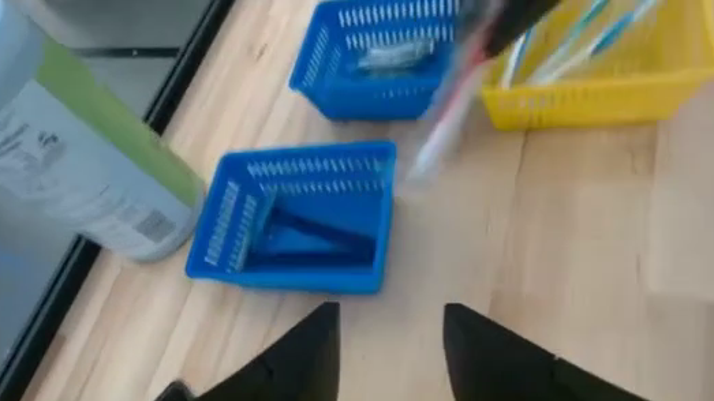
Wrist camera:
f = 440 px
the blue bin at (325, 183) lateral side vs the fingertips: left
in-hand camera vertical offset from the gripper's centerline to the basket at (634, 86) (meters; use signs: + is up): 0.058
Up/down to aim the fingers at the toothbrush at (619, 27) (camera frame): up
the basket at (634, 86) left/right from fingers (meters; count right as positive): 0.179
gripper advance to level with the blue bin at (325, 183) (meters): 0.276
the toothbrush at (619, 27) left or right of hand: right
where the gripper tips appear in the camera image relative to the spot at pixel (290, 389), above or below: above
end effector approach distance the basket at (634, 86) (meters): 0.221
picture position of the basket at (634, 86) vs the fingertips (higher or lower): higher
